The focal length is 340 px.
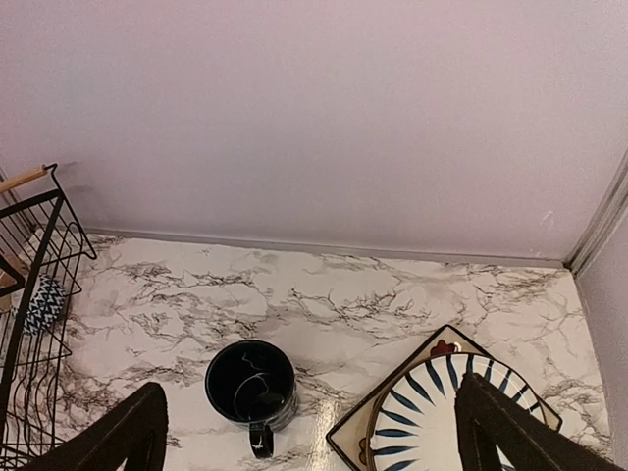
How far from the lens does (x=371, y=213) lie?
0.49m

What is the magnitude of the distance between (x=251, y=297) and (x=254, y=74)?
11.85 inches

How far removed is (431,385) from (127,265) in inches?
20.00

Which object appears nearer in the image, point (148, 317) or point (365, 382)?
point (365, 382)

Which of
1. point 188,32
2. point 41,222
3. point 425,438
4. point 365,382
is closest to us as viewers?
point 425,438

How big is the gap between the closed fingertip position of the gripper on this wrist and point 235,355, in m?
0.27

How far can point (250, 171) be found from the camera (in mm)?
465

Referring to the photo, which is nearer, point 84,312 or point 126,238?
point 84,312

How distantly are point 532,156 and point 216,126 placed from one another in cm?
42.0

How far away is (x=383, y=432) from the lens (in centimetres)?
30.3

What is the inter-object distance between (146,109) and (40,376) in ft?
1.44

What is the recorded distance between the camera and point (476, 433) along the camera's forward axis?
0.259 feet

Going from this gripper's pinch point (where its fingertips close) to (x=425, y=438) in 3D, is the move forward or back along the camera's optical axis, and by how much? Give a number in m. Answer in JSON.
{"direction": "forward", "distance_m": 0.201}

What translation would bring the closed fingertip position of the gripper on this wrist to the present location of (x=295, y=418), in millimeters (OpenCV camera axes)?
(-13, 162, 257)

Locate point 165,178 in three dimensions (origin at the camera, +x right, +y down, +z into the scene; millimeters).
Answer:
(-221, -86, 497)

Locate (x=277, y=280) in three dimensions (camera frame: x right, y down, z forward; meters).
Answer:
(-0.042, 0.069, 0.496)

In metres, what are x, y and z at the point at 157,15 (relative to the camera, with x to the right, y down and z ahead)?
(-0.172, -0.253, 0.311)

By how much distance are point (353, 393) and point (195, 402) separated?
194 mm

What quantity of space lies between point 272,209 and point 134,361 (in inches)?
11.91

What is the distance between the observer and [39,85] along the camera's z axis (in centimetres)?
38.7

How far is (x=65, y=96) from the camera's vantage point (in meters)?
0.40

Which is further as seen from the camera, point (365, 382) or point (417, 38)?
point (365, 382)

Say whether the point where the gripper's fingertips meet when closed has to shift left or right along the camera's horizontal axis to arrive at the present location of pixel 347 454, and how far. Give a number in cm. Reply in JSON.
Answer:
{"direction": "right", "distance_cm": 4.3}

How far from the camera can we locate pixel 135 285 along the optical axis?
1.651ft

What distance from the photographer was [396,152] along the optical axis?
40.7 cm

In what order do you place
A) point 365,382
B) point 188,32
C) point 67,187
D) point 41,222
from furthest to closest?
1. point 41,222
2. point 67,187
3. point 365,382
4. point 188,32

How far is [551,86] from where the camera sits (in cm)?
29.7
